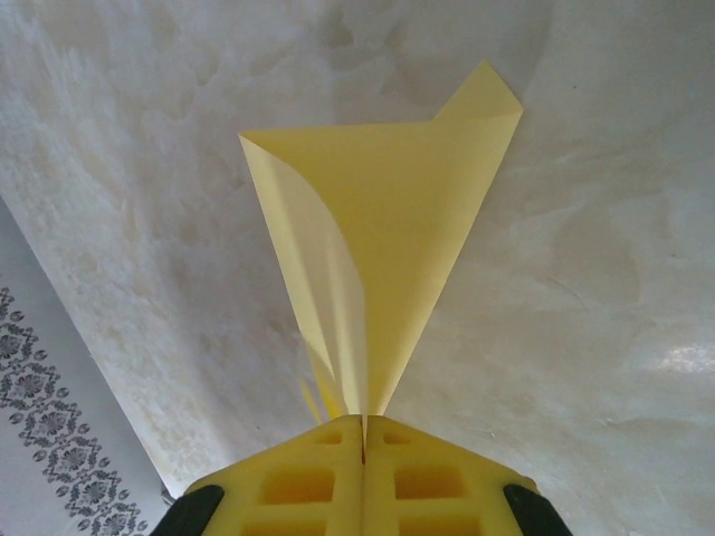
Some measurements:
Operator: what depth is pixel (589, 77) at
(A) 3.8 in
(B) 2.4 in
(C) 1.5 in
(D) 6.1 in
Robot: (A) 3.8 in
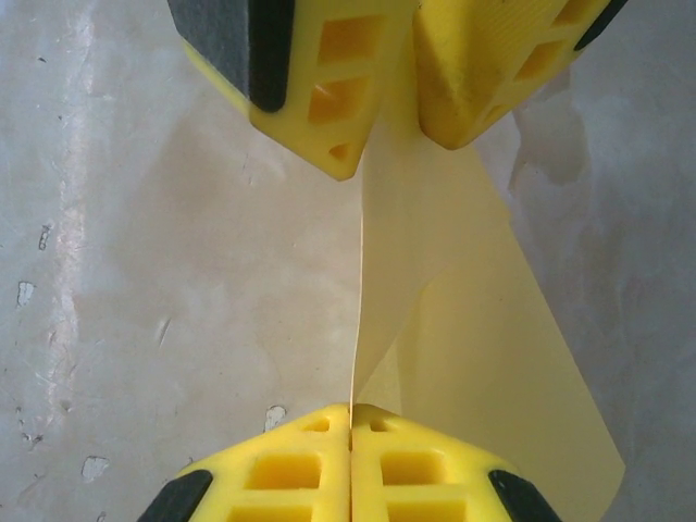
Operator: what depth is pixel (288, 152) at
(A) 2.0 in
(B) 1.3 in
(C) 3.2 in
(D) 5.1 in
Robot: (D) 5.1 in
